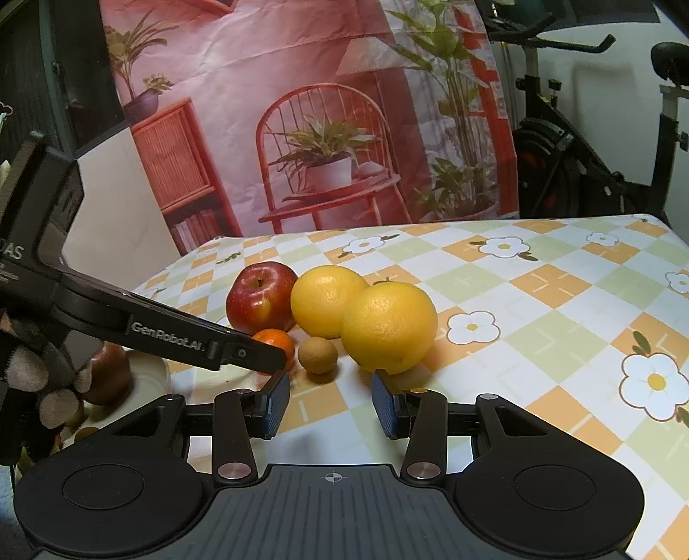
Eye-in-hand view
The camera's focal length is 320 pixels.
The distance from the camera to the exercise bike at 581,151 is 0.728 metres.
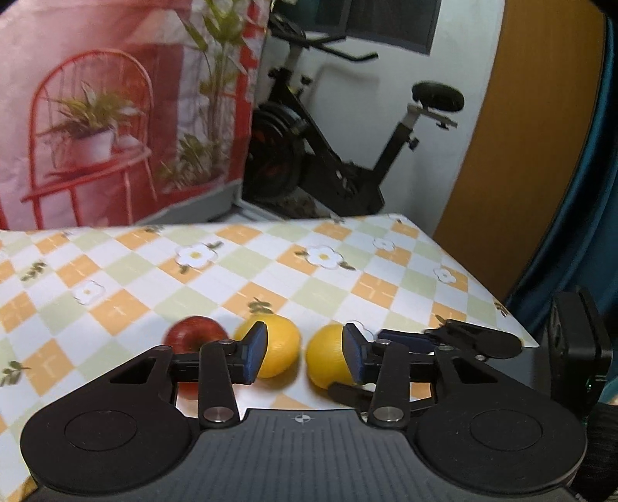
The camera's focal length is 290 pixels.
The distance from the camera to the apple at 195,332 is 0.200 metres.
